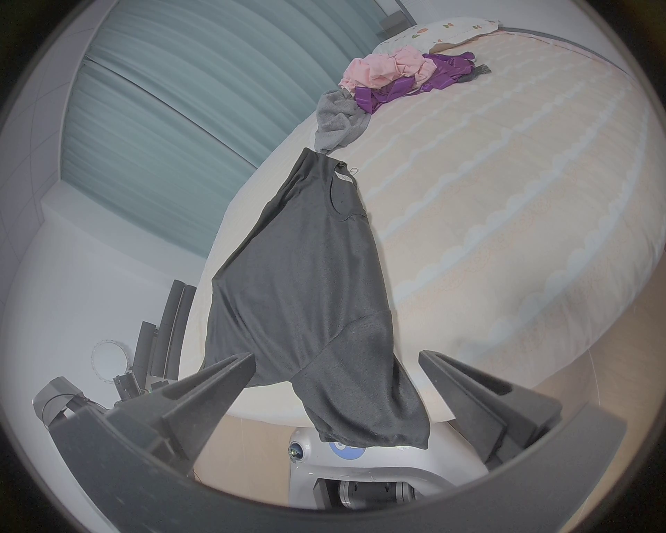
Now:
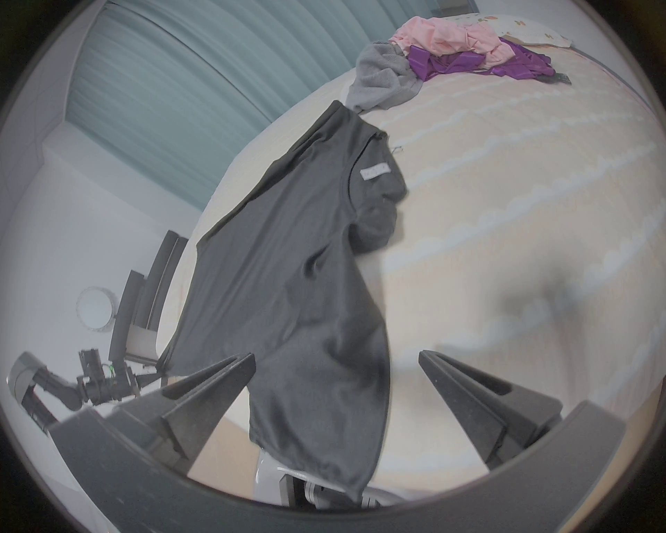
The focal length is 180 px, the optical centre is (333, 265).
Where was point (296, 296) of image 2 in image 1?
[299, 292]
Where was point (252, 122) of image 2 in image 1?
[239, 170]
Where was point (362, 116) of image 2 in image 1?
[328, 155]
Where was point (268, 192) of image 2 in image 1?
[267, 228]
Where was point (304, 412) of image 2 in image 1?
[315, 369]
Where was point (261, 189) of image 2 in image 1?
[260, 227]
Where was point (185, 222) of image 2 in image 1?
[189, 271]
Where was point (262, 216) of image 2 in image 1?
[265, 246]
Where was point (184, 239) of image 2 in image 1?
[191, 287]
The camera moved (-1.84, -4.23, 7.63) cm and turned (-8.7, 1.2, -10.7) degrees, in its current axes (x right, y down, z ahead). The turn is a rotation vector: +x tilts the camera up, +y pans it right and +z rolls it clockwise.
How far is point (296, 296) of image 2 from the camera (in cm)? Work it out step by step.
Match in image 1: (299, 292)
Lens distortion: small
Without the rotation = (299, 292) rotated by (8.7, -1.2, 10.7) degrees = (294, 258)
Shift in y = 258 - 296 = -38 px
Pixels from centre = 258 - 265 = -7 px
Depth = (focal length · move down - pixels from centre · move ahead) / shift = (180 · (-4.23) - (-7) · 7.63) / (-38) = (-761.4 - (-53.41)) / (-38) = -707.99 / (-38) = 18.6 cm
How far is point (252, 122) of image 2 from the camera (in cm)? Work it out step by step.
Match in image 1: (239, 170)
Lens distortion: too large to triangulate
Depth ≈ 119.7 cm
